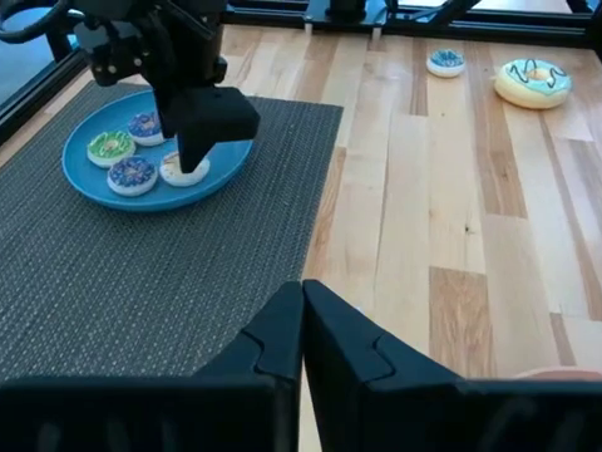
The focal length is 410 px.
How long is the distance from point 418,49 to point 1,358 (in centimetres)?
63.4

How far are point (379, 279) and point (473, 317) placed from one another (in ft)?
0.249

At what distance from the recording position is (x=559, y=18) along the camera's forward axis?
647 millimetres

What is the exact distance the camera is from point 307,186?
41.6 centimetres

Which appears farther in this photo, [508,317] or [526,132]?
[526,132]

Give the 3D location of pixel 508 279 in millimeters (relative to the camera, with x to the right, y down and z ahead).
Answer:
(171, 44, 350)

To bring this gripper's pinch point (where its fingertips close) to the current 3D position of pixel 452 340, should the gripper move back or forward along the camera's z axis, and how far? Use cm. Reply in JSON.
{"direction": "forward", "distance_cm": 20.1}

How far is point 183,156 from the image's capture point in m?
0.356

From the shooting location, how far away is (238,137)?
30.8 centimetres

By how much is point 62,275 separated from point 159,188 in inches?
4.75

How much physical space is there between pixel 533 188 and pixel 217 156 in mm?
323

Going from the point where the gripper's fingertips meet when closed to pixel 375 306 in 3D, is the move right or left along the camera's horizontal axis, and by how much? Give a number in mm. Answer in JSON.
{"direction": "right", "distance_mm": 57}

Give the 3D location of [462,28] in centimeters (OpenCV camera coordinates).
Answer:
(24.3, -29.9, 63.6)

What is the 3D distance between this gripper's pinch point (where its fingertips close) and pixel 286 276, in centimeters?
23.2

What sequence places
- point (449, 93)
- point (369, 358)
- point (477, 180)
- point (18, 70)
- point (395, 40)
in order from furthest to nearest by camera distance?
point (18, 70) > point (395, 40) > point (449, 93) > point (477, 180) > point (369, 358)

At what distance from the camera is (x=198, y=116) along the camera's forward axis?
0.284 meters

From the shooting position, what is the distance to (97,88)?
0.537 metres

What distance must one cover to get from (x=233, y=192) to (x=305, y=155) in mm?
96

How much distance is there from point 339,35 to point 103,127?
39.7 centimetres

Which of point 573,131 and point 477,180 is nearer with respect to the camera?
point 477,180

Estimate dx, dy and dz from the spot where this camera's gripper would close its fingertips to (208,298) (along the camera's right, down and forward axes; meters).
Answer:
(-0.076, 0.038, 0.214)

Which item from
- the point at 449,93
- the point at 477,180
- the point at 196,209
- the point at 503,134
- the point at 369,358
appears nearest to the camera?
the point at 369,358

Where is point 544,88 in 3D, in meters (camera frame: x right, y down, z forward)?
(0.288, -0.163, 0.504)

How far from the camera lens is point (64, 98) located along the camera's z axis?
519 mm

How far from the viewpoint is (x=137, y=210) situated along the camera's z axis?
35.7 centimetres

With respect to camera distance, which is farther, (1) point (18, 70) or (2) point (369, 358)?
(1) point (18, 70)

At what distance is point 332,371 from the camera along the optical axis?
2.94 inches
